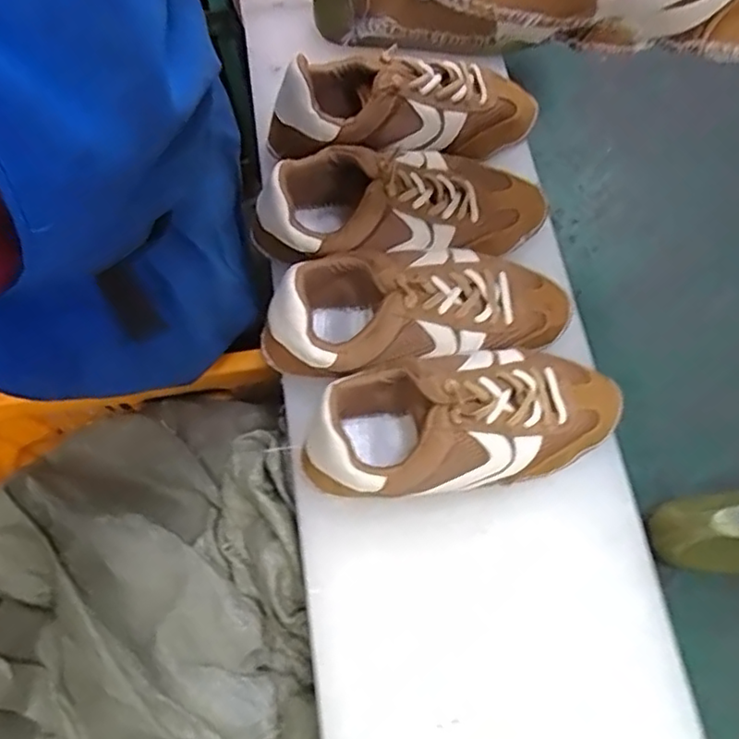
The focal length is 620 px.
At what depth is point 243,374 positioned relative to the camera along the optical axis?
59.1cm

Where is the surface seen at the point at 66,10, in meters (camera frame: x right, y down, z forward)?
(-0.098, -0.116, 0.201)

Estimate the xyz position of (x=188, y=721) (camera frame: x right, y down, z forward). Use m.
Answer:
(-0.141, 0.275, 0.482)

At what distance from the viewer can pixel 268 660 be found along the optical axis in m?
0.50

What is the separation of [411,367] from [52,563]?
0.32 meters

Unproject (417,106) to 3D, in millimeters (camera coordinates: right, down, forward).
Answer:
(40, -214, 503)

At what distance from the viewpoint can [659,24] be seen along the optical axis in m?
0.29

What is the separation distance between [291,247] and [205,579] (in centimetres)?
27.6

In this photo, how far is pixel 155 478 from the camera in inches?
22.26

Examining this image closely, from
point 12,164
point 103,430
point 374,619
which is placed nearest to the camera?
point 12,164

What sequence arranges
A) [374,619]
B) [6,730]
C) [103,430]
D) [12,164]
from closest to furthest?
[12,164] < [374,619] < [6,730] < [103,430]

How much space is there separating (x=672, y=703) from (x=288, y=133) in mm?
502

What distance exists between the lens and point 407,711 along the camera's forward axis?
1.295ft

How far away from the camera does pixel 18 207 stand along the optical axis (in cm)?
20.2

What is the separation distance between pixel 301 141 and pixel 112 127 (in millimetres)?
292

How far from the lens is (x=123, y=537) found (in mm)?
504

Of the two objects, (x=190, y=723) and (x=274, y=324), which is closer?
(x=274, y=324)

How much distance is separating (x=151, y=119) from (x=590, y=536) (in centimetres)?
38.1

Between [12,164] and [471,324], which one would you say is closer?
[12,164]

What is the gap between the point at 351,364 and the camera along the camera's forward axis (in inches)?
16.74

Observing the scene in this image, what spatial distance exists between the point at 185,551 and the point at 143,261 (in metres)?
0.24

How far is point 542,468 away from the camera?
44.1cm

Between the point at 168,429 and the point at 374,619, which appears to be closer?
the point at 374,619
